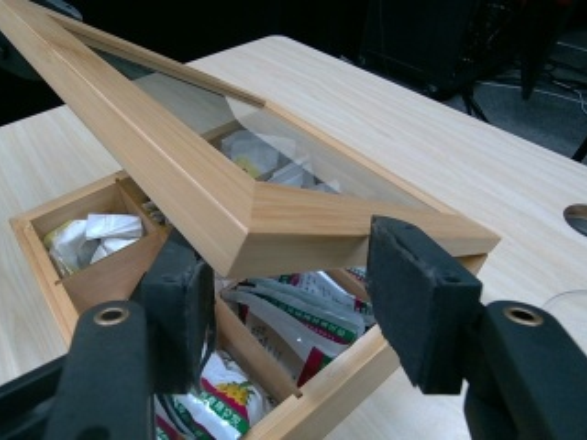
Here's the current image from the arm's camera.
Is pixel (241,209) less than 2.3 in away from where the picture was taken?
1: No 2: Yes

1

Looking at this photo, what's the depth of pixel (527,61)?
1: 43.6 in 2: 28.6 in 3: 66.3 in

3

Judging by depth only, is pixel (189,418) nearer to the viewer than pixel (6,202)?
1: No 2: Yes

2

Of pixel (15,186) and pixel (525,28), which one is farther from the camera?
1: pixel (525,28) 2: pixel (15,186)

1

Tell me the distance from the camera to pixel (166,140).
1: 2.4 in 2: 4.0 in

2

How far does pixel (15,186) sit from pixel (525,28)?
1: 40.6 in 2: 83.1 in

2

